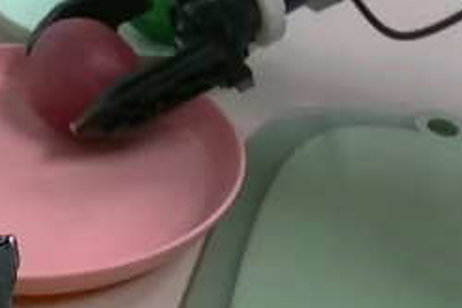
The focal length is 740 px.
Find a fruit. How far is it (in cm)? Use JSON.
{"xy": [77, 59], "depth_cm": 35.0}
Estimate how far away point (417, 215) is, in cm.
35.1
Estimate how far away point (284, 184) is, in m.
0.356
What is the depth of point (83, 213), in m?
0.324
